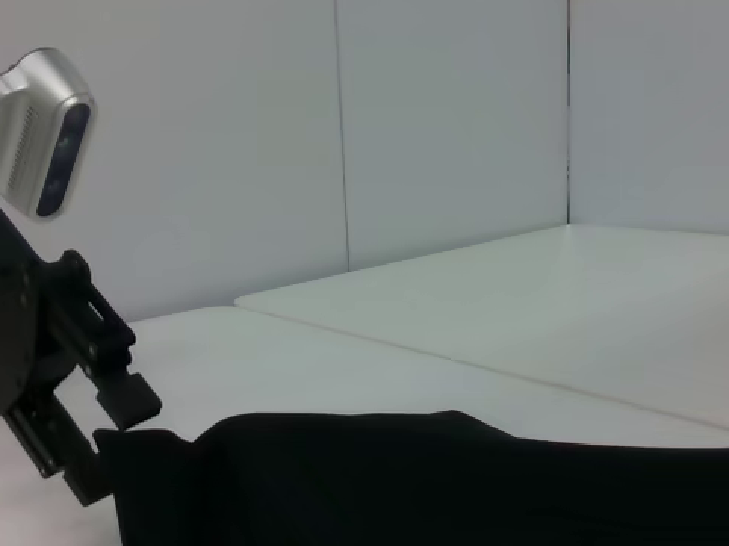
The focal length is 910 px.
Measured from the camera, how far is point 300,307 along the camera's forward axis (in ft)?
2.902

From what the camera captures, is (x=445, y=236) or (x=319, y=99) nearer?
(x=319, y=99)

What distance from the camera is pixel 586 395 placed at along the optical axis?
59.7 cm

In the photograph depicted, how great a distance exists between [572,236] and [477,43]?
0.936 feet

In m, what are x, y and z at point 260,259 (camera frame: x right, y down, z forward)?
(-0.111, -0.015, 0.979)

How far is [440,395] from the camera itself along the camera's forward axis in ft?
1.998

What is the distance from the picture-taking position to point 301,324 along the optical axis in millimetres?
826

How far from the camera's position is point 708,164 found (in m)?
1.134

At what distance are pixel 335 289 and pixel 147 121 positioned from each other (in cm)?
25.8

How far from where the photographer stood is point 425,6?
3.522ft

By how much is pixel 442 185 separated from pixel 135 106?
0.419m

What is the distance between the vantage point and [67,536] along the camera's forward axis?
17.22 inches

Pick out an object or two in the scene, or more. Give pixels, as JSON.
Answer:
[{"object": "black shirt", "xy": [475, 511]}]

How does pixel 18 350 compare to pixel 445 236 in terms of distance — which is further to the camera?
pixel 445 236

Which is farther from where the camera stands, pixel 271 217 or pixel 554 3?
pixel 554 3

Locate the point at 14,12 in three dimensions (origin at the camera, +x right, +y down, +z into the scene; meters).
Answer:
(-0.298, -0.222, 0.778)

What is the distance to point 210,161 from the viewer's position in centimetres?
92.1

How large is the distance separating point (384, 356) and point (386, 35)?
1.564ft
